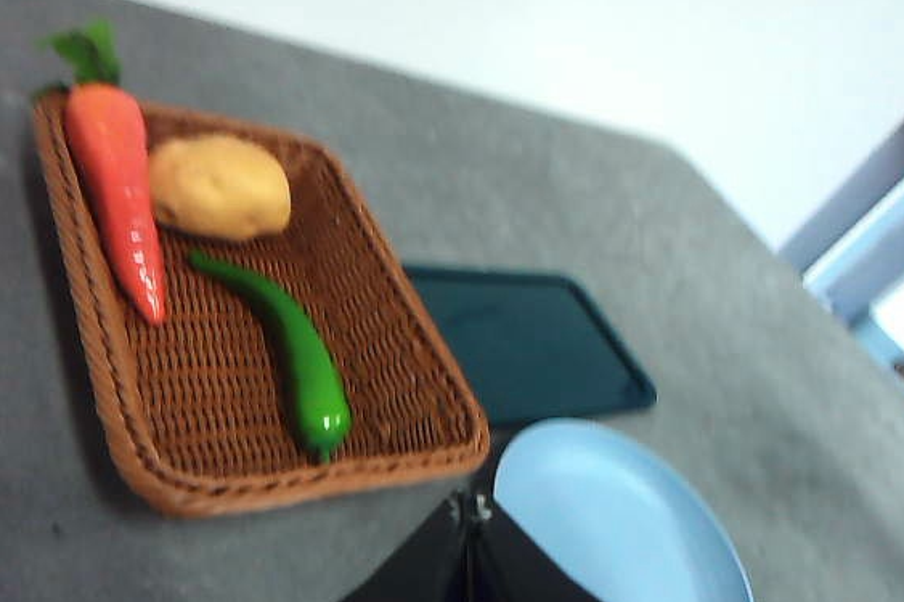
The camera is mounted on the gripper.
From the viewpoint of the camera, is the green pepper to the right or left of the carrot? Right.
Which side should the gripper move toward to increase its distance from the brown wicker basket located at x=188, y=389? Right.
Should the gripper go up or down in the frame to retreat from the potato? Down.
Which way — right or left — should the gripper move to back off from the potato? Right.
Which vertical direction in the image should the gripper move in to avoid contact with the carrot? Down.
